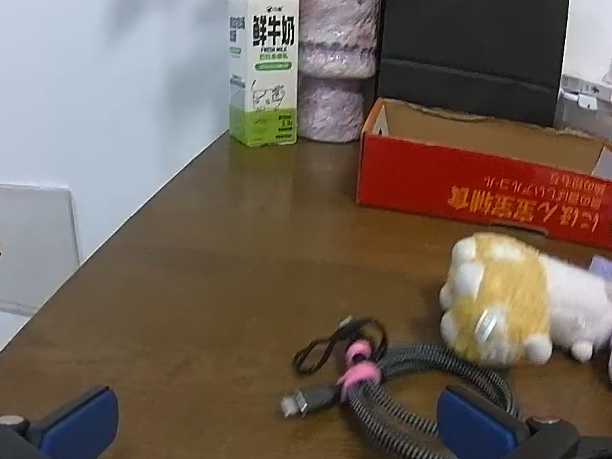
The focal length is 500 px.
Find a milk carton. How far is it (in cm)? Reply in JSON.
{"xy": [264, 61], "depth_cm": 58.7}
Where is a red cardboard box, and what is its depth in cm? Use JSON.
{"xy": [508, 195], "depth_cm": 42.0}
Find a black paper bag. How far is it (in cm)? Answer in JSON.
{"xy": [475, 27], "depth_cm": 56.4}
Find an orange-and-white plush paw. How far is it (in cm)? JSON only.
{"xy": [515, 309], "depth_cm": 21.8}
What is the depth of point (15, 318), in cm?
109.6
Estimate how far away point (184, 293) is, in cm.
32.4
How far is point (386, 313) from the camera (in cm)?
31.2
